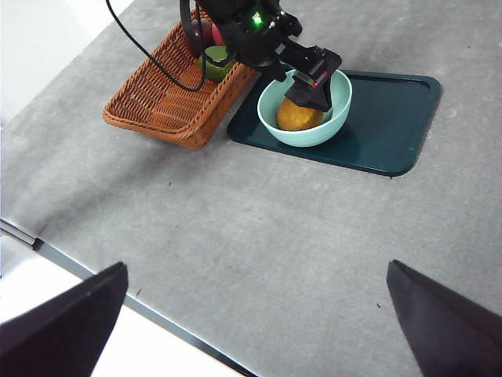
What lateral offset do the fingertips have to make up to be aligned with the bowl @ (341,97), in millimeters? Roughly is fine. Write numbers in words.
=> Right by one hundred eight millimetres.
please estimate depth for the golden fruit @ (296,118)
(in millimeters) Roughly is fine. Write numbers in words.
=> Four hundred forty-nine millimetres.
Work out how far left or right the plate @ (393,118) is from the claw. (in millimeters) Roughly is fine. Write numbers in words.
=> Right by one hundred seventy-five millimetres.
Self-check: in my camera frame, up or down to aim at the bowl @ (341,97)?
=> Up.
How far must you still advance to be level with the plate @ (393,118), in millimeters? Roughly is fine. Write numbers in words.
=> Three hundred fifty-three millimetres.
Looking down the gripper's axis, how far ahead of the tips is the bowl @ (341,97), in millimeters? Roughly is fine. Write numbers in words.
=> Three hundred fifty-nine millimetres.
